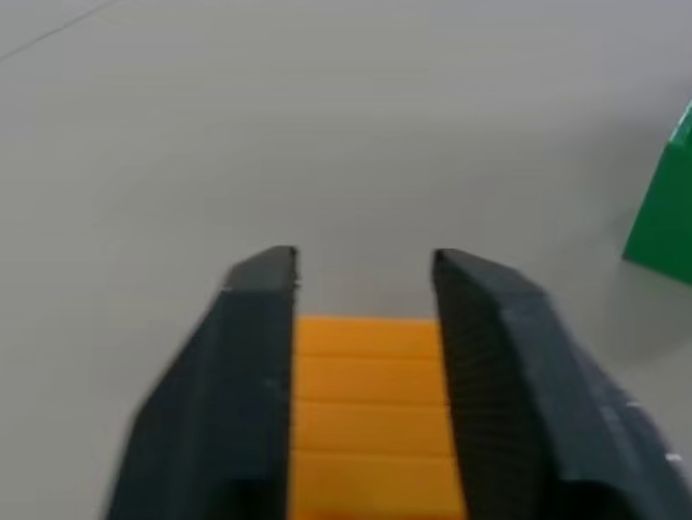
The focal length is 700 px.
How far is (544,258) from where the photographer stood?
0.596 ft

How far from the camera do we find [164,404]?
0.220 feet

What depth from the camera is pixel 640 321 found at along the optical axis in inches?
6.52

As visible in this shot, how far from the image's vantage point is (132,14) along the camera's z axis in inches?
11.70

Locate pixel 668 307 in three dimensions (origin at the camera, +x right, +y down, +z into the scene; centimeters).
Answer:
(7.7, 1.1, 16.9)

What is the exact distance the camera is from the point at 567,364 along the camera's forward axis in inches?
2.68

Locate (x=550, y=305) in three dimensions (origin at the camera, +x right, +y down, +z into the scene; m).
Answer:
(0.022, 0.005, 0.075)

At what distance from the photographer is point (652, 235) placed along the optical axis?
0.17m

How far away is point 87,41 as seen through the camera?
11.03 inches

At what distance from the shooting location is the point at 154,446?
0.208ft

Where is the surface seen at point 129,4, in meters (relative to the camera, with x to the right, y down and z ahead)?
(-0.099, -0.117, 0.307)

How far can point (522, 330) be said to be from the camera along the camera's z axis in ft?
0.23
